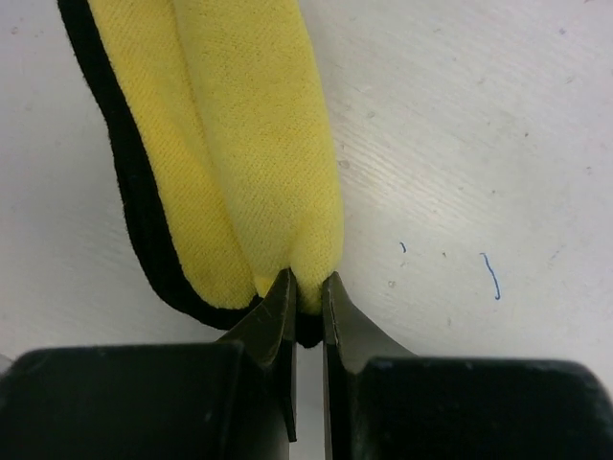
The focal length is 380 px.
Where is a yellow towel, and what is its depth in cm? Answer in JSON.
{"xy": [217, 79], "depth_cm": 13.1}
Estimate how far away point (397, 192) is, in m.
0.171
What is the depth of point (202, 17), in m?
0.128
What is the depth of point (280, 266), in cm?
13.8
